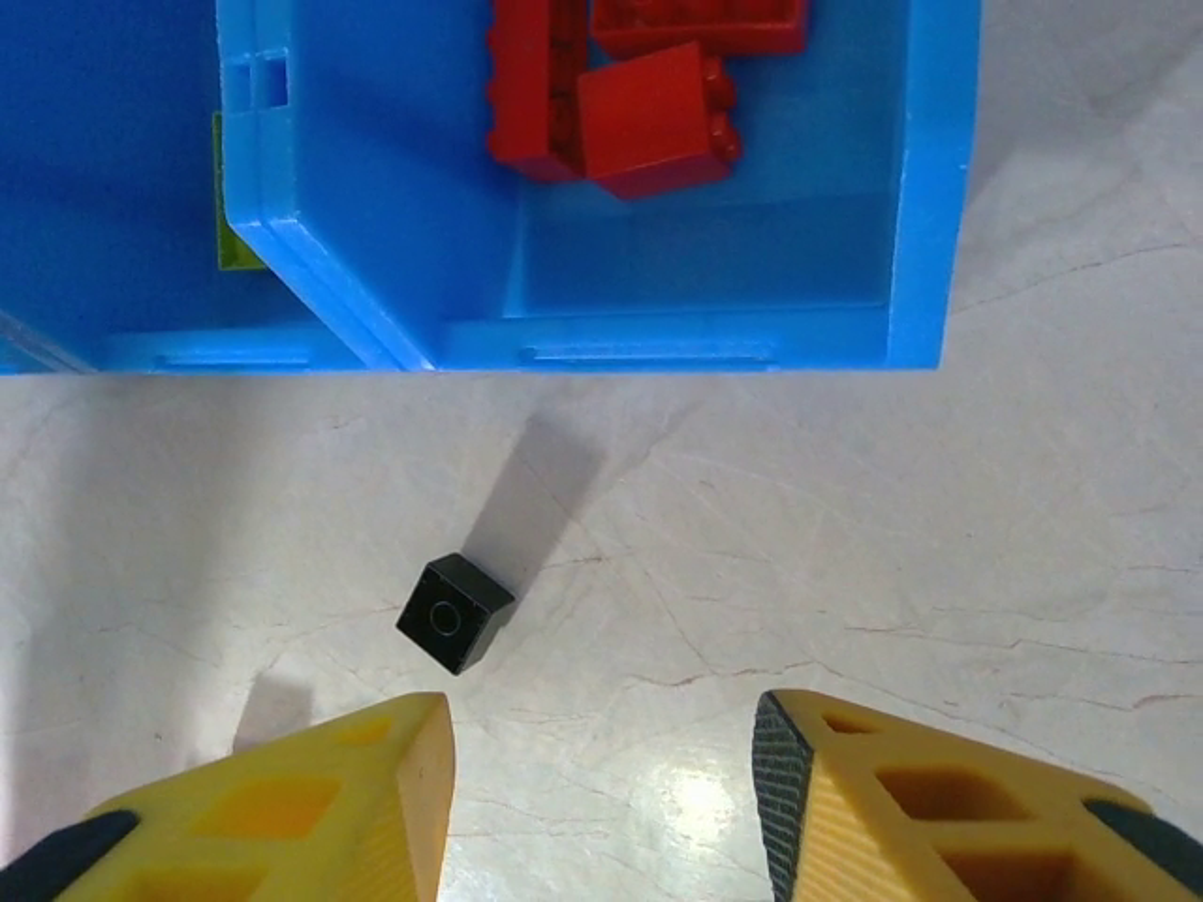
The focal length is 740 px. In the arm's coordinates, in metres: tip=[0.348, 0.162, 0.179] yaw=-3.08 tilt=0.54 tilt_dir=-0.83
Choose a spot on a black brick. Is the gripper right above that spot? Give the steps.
Black brick: at (453, 613)
Going straight down, the gripper lands at: (777, 534)
Gap right in the picture ≈ -0.114 m
Gap up in the picture ≈ -0.031 m
Picture right, in the arm's axes = (cos(yaw), sin(yaw)) = (cos(-3.08), sin(-3.08)) = (-0.998, -0.062)
Picture up, in the arm's axes = (-sin(yaw), cos(yaw)) = (0.062, -0.998)
Move = gap right × picture right + gap up × picture up = -0.114 × (-0.998, -0.062) + (-0.031) × (0.062, -0.998) = (0.112, 0.038) m
Goal = tip + move = (0.348, 0.162) + (0.112, 0.038) = (0.460, 0.200) m
Length of the move = √(0.112² + 0.038²) = 0.118 m
Lined up (within 0.02 m)? 0.118 ≥ 0.02, so no
